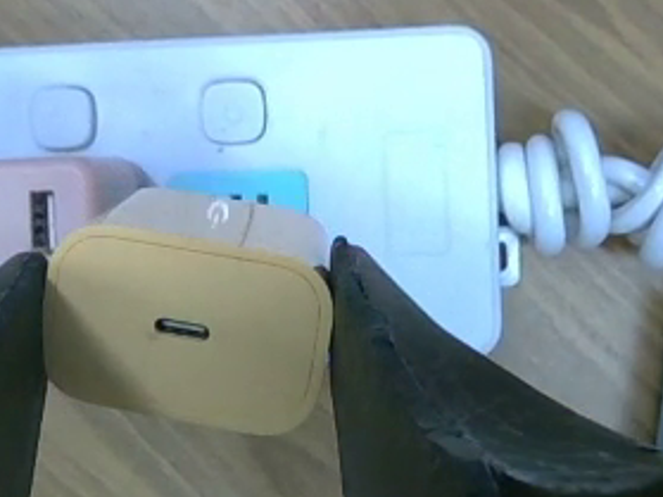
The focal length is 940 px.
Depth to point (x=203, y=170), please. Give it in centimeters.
22.2 cm

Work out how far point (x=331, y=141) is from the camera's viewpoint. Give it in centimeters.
22.1 cm

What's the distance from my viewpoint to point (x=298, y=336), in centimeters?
13.7 cm

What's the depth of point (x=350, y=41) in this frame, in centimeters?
21.9 cm

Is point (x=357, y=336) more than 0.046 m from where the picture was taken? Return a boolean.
true

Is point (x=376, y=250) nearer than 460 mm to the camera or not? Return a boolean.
true

